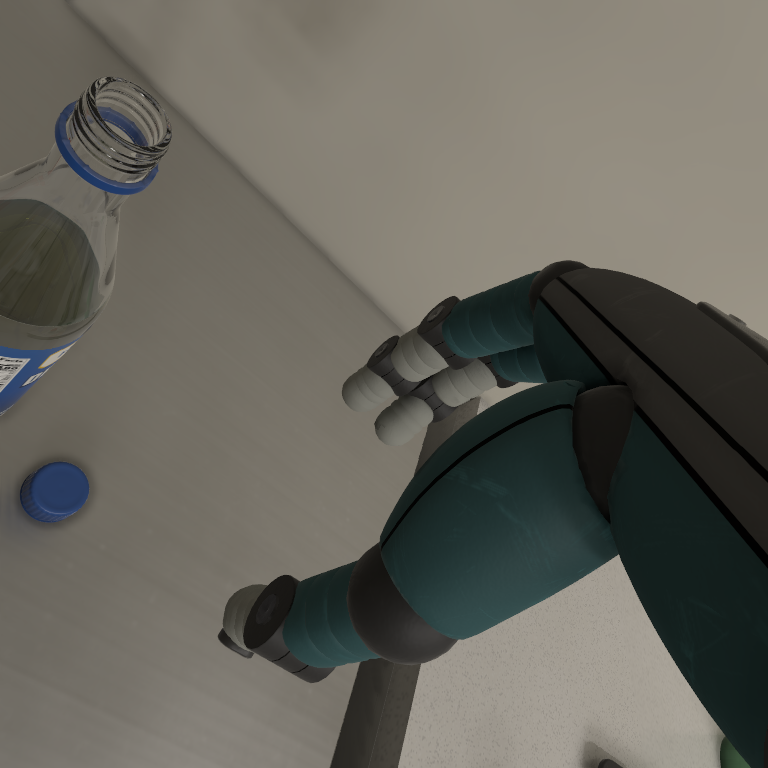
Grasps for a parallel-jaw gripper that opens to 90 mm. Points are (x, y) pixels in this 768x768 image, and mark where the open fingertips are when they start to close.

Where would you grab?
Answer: [[22, 455], [78, 532]]

